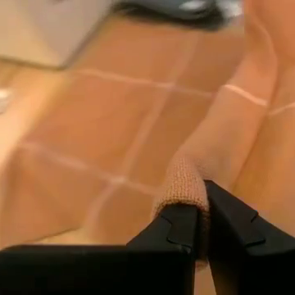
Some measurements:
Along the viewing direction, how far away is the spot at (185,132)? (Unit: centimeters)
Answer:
38.3 centimeters.
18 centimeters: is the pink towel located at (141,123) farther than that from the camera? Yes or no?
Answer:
yes
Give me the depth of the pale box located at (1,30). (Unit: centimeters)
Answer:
I'd say 47.8 centimeters.
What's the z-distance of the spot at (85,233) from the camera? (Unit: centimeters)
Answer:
33.0 centimeters.
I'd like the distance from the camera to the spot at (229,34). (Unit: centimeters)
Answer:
I'd estimate 48.1 centimeters.
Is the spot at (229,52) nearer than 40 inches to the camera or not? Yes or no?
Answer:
yes
